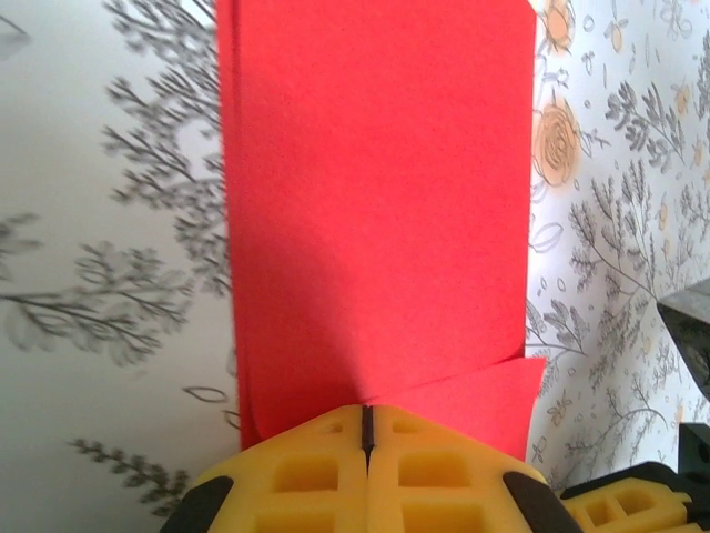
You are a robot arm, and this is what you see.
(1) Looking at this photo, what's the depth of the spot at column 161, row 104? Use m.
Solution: Approx. 0.066 m
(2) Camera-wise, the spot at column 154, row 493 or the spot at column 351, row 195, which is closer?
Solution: The spot at column 154, row 493
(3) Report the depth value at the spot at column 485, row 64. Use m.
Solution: Approx. 0.113 m
